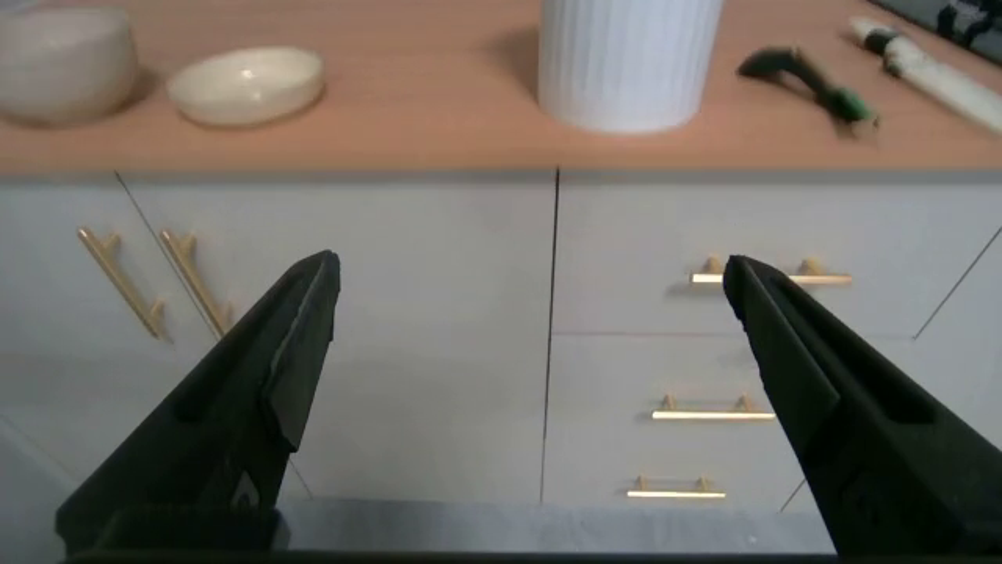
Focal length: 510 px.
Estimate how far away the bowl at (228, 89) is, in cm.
36.6
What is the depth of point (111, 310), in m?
0.50
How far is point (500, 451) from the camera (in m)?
0.67
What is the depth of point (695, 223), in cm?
39.5
